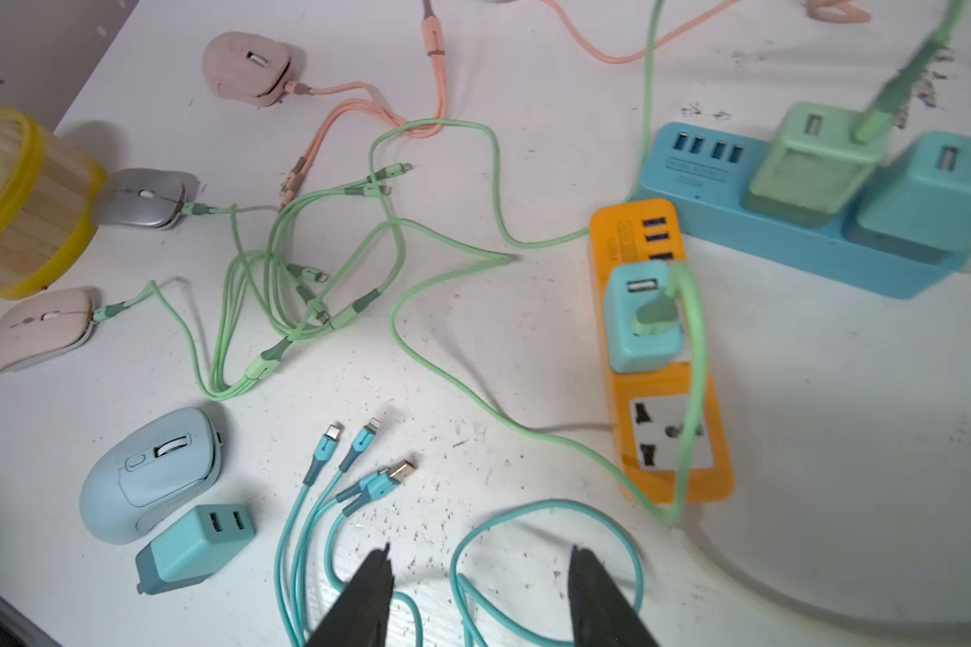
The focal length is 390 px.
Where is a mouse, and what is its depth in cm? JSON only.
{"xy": [161, 464], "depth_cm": 25.9}
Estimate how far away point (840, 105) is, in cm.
25.7
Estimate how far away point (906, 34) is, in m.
0.261
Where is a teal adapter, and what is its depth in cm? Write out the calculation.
Position in the image: (211, 533)
Edges: (172, 524), (211, 574)
Apparent size = sqrt((211 - 172)^2 + (574 - 524)^2) = 63 px
Real size ≈ 4.0 cm
Depth = focal length * real size / apparent size = 390 * 4.0 / 63 = 24.8 cm
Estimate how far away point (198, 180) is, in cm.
38.3
